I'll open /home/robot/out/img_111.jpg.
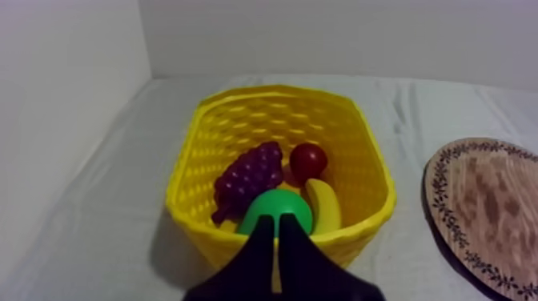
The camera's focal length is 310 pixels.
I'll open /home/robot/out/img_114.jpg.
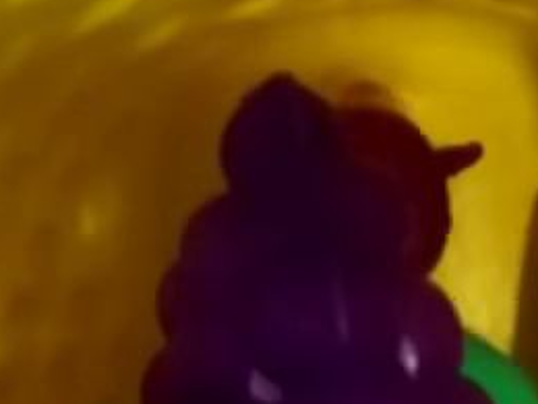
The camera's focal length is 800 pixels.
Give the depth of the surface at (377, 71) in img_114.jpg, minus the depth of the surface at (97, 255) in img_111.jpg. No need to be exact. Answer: -4 inches
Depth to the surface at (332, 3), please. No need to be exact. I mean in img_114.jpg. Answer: about 8 inches
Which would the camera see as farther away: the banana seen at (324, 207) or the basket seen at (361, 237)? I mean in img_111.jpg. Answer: the banana
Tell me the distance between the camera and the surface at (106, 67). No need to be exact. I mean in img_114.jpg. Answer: about 8 inches
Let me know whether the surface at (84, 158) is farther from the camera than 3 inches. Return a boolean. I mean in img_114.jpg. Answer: true
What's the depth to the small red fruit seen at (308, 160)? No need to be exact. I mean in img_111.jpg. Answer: about 15 inches
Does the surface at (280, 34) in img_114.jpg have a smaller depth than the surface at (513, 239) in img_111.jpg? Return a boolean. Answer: true
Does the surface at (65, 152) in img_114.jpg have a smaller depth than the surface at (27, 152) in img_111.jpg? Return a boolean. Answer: true
